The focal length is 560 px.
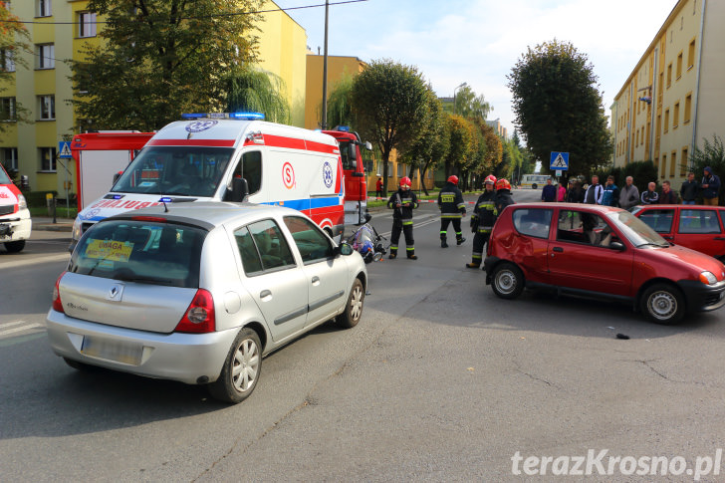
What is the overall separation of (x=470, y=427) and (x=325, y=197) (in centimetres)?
795

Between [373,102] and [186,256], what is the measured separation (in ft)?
114

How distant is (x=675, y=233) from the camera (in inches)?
403

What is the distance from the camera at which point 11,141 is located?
3262 cm

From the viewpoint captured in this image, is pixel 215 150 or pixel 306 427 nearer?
pixel 306 427

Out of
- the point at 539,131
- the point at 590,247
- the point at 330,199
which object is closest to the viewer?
the point at 590,247

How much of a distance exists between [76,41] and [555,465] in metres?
34.3

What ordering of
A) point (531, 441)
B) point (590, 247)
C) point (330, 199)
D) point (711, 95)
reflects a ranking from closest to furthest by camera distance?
point (531, 441) < point (590, 247) < point (330, 199) < point (711, 95)

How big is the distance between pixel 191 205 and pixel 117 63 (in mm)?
18025

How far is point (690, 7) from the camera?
28.3 m

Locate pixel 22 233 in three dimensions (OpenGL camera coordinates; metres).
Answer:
(-7.24, 0.17, -11.88)

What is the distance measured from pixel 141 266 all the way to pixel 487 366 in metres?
3.25

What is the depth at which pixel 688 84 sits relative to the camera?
27.5m

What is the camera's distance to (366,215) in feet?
47.5

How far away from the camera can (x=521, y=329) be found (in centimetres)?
686

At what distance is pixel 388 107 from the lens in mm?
37594

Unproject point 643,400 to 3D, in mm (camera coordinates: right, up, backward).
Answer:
(2292, -1298, -4547)

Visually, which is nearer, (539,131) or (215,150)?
(215,150)

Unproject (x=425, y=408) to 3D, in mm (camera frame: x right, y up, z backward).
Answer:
(487, -1288, -4297)

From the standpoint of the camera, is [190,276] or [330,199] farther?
[330,199]

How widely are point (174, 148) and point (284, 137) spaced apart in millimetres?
1930

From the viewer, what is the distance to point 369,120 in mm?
38250

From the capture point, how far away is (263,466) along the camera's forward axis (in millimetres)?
3385
